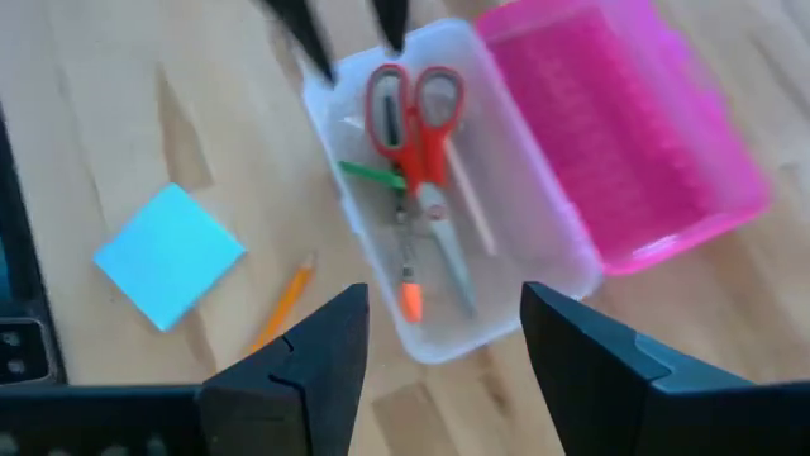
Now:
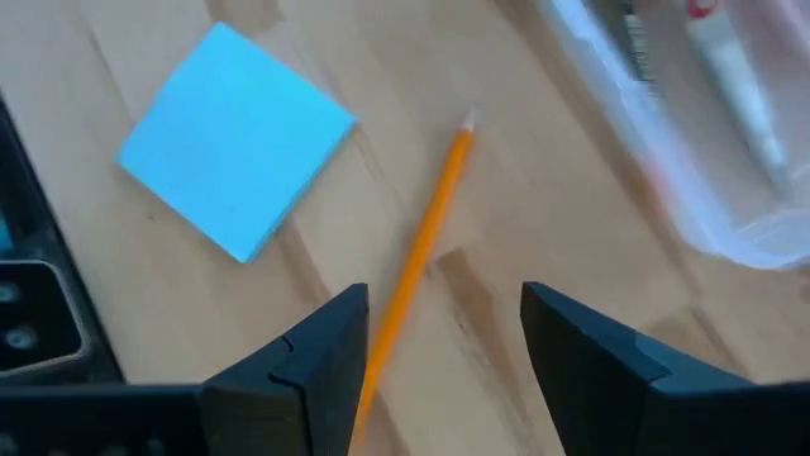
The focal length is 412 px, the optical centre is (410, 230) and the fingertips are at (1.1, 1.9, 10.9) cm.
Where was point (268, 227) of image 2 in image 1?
[182, 309]
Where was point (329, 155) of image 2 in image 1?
[227, 269]
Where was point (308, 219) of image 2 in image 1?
[207, 309]
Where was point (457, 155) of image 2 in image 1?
[297, 279]
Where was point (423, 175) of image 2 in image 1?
[278, 289]
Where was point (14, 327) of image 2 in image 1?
[12, 359]
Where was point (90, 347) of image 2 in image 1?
[54, 375]
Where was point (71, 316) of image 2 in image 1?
[46, 354]
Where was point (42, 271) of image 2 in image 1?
[33, 326]
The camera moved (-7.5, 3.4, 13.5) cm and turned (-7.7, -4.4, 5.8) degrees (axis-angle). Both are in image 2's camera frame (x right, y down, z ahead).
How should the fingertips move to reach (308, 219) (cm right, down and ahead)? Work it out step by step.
In image 1: (207, 309)
Lens distortion: small
Without the rotation = (207, 309) rotated by (7.7, 4.4, -5.8) degrees = (254, 269)
Parallax in x = 254 - 308 = -54 px
Pixels from centre = 254 - 410 = -156 px
Depth = (focal length * move right - pixels from centre * move ahead) / parallax = (412 * (-7.5) - (-156) * 13.5) / (-54) = (-3090 - (-2106)) / (-54) = -984 / (-54) = 18.2 cm
Right of the camera = (x - centre x) * depth / focal length = (308 - 410) * 18.2 / 412 = -4.5 cm
Down from the camera = (y - centre y) * depth / focal length = (219 - 230) * 18.2 / 412 = -0.5 cm
Offset = (right, down, depth) - fingertips = (-4.5, -0.5, 18.2) - (1.1, 1.9, 10.9) = (-5.6, -2.4, 7.3) cm
If I closed now, would that point be between the fingertips? no
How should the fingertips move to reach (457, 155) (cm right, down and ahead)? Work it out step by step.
In image 1: (297, 279)
Lens distortion: small
Without the rotation = (297, 279) rotated by (7.7, 4.4, -5.8) degrees = (334, 232)
Parallax in x = 334 - 457 = -123 px
Pixels from centre = 334 - 410 = -76 px
Depth = (focal length * move right - pixels from centre * move ahead) / parallax = (412 * (-7.5) - (-76) * 13.5) / (-123) = (-3090 - (-1026)) / (-123) = -2064 / (-123) = 16.8 cm
Right of the camera = (x - centre x) * depth / focal length = (457 - 410) * 16.8 / 412 = 1.9 cm
Down from the camera = (y - centre y) * depth / focal length = (155 - 230) * 16.8 / 412 = -3.1 cm
Offset = (right, down, depth) - fingertips = (1.9, -3.1, 16.8) - (1.1, 1.9, 10.9) = (0.8, -5.0, 5.9) cm
If I closed now, would that point be between the fingertips? no
